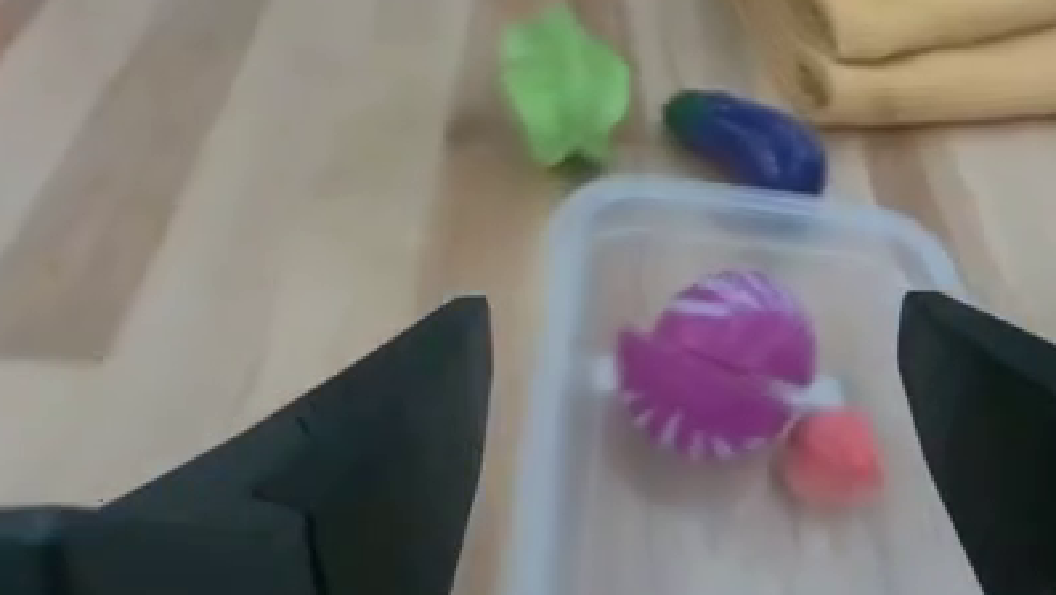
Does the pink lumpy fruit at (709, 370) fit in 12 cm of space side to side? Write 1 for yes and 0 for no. 1
